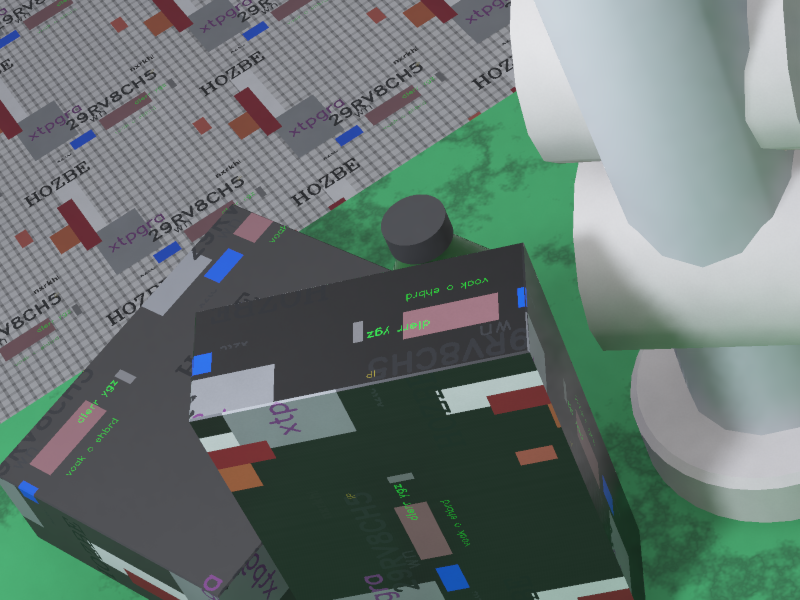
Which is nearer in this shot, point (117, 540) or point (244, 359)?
point (244, 359)

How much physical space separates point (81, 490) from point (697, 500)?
30.8 cm

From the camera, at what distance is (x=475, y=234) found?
4.427 feet

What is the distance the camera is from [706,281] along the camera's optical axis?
1068mm

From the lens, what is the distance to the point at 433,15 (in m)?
2.782

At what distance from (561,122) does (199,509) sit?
0.980ft

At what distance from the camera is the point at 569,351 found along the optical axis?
4.185 ft

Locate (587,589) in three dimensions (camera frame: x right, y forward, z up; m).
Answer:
(0.085, 1.120, -0.132)

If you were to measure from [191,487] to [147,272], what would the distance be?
145.7 cm

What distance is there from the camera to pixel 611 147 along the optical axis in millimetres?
1016

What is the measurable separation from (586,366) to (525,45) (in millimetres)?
289

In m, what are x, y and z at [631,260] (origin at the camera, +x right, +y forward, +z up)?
(0.101, 1.077, 0.017)

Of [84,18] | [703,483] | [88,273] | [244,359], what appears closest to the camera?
[244,359]

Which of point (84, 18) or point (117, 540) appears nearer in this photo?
point (117, 540)

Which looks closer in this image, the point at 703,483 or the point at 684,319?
the point at 684,319

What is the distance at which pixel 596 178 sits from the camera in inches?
42.78

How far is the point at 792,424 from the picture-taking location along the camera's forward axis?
45.48 inches

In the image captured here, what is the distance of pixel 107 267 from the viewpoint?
2.679 meters

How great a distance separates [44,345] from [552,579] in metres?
1.584

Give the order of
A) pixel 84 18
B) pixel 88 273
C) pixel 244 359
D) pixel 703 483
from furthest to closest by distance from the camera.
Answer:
1. pixel 84 18
2. pixel 88 273
3. pixel 703 483
4. pixel 244 359

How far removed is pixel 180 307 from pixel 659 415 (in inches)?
10.61

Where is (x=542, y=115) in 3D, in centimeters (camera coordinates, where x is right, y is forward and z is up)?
(6.0, 102.8, 7.7)

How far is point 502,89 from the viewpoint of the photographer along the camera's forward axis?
267.1 centimetres
